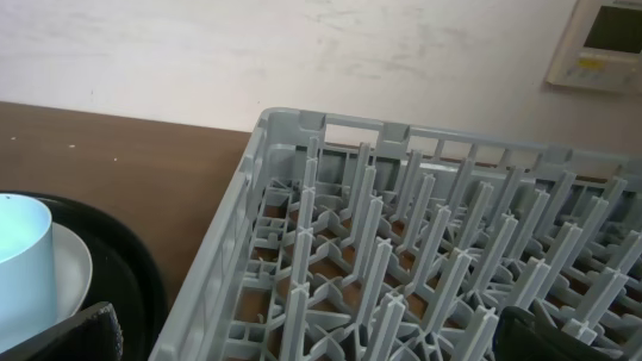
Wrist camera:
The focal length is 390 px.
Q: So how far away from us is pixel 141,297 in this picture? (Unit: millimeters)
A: 296 millimeters.
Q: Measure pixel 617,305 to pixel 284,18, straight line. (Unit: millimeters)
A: 501 millimeters.
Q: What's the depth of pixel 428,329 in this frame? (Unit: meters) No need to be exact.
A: 0.29 meters.
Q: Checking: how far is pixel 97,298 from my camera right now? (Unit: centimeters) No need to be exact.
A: 29 centimeters.
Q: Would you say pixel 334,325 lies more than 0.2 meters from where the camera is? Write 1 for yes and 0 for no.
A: 1
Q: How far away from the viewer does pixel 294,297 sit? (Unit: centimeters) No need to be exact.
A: 23 centimeters.
